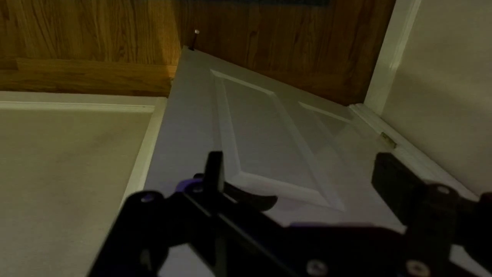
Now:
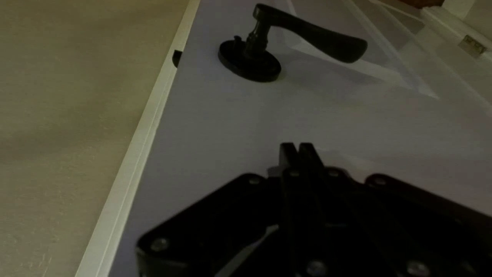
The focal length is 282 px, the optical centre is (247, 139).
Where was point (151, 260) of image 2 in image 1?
on the gripper
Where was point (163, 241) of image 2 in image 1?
on the gripper
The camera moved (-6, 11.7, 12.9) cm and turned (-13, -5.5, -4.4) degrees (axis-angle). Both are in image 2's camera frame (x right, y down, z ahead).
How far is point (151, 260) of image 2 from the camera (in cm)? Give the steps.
Same point in image 1: it moves with the camera, so can't triangulate
Depth: about 7.8 cm
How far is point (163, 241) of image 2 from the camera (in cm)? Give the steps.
Same point in image 1: it moves with the camera, so can't triangulate
Depth: about 8.6 cm
